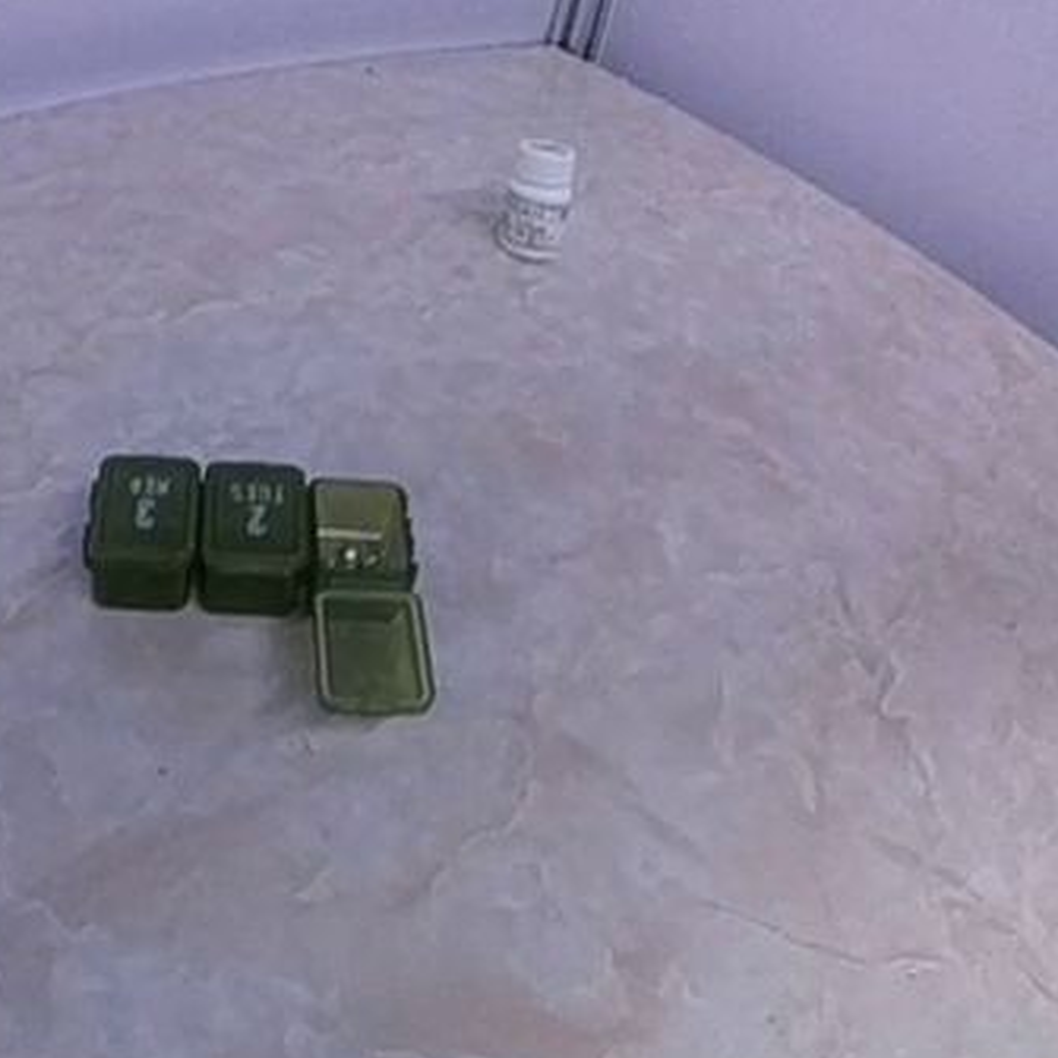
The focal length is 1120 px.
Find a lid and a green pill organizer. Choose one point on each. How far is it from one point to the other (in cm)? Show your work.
Lid: at (371, 633), depth ≈ 28.5 cm
Green pill organizer: at (146, 497), depth ≈ 29.6 cm
Difference in the image plane ≈ 7.1 cm
Depth difference = 29.6 - 28.5 = 1.1 cm
Straight-line distance = √(difference in the image plane² + depth difference²) = √(7.1² + 1.1²) = 7.2 cm
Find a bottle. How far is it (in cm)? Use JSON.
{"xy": [544, 165], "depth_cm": 44.3}
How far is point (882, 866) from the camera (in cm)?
28.5
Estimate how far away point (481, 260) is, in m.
0.465
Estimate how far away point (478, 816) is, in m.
0.276
